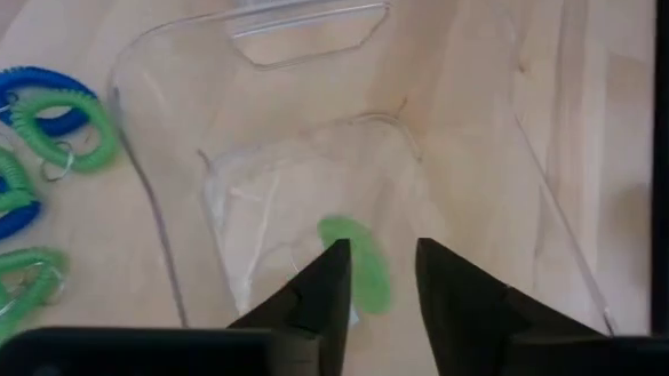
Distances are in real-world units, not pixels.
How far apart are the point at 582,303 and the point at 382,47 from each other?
22.0cm

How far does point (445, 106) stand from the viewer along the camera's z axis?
27.6 cm

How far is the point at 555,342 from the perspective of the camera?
4.3 cm

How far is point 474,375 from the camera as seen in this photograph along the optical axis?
0.205 feet

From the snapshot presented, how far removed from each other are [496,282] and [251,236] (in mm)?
173

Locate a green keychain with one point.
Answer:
(357, 263)

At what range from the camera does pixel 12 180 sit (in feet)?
0.66

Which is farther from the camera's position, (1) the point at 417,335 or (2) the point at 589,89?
(2) the point at 589,89

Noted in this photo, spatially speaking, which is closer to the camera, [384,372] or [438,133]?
[384,372]

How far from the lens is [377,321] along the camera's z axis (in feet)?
0.74

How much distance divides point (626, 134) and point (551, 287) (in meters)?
0.15

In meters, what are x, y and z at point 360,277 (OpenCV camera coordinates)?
(0.016, 0.056, 0.230)

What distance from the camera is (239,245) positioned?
22.4 cm

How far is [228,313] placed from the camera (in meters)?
0.21

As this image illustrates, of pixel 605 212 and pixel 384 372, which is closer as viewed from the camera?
pixel 384 372

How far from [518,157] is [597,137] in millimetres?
78

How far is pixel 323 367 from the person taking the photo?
0.231 feet

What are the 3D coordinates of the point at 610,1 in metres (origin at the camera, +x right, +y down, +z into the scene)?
(0.257, -0.174, 0.341)
